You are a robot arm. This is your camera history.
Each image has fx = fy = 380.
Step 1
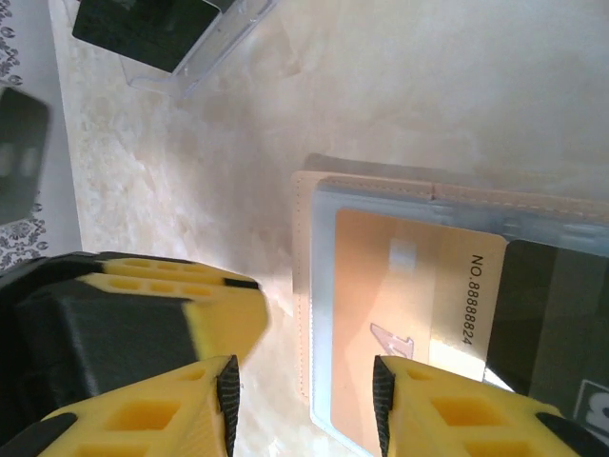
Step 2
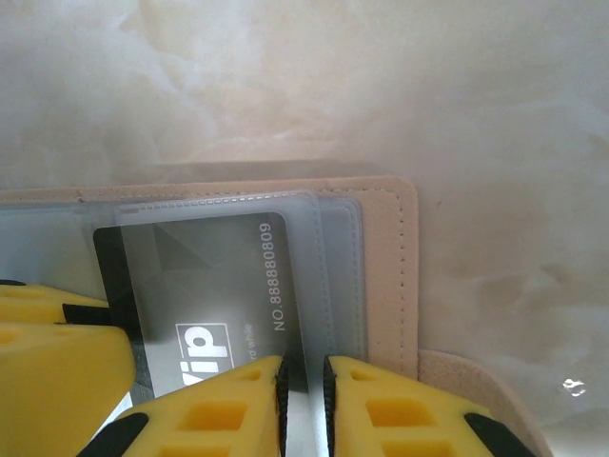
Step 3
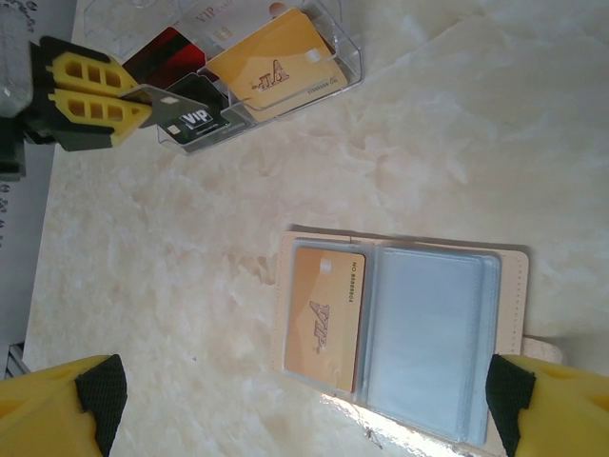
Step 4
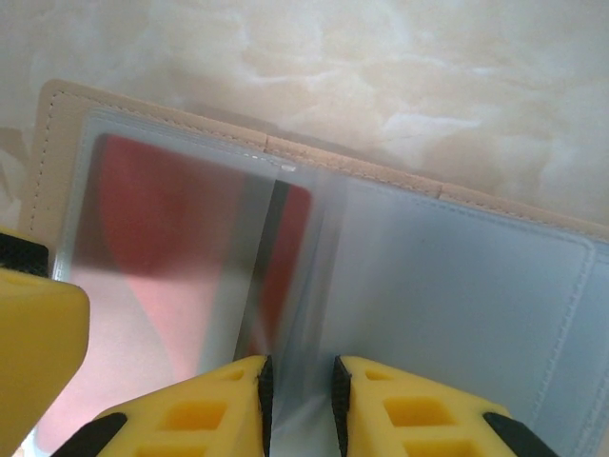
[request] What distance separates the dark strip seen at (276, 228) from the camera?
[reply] about 8.9cm
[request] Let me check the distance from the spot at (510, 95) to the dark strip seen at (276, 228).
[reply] about 6.3cm
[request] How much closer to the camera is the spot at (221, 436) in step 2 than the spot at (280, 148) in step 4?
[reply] 3.6cm
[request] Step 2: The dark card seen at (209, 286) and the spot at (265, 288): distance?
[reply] about 1.6cm
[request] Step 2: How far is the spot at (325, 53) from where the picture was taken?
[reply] about 8.4cm
